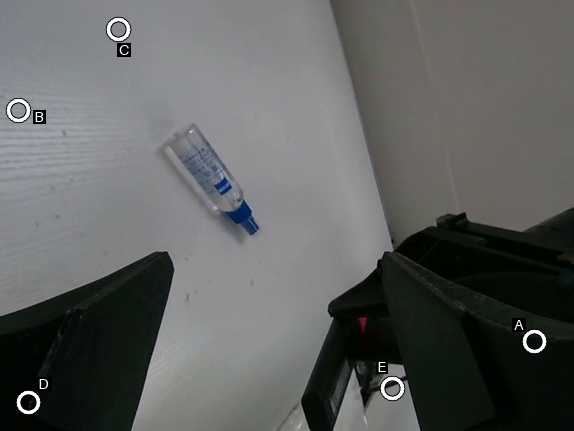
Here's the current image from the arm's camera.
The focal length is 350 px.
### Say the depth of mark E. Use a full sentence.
Along the camera's viewing axis, mark E is 65.8 cm out.

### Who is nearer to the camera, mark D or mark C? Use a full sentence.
Between mark C and mark D, the nearer to the camera turns out to be mark D.

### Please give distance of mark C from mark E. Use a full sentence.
The 3D distance between mark C and mark E comes to 69.1 cm.

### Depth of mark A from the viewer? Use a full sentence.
The camera depth at mark A is 5.8 cm.

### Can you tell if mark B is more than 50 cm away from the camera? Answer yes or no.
no

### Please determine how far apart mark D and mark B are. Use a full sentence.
Mark D and mark B sit about 23.3 cm from each other.

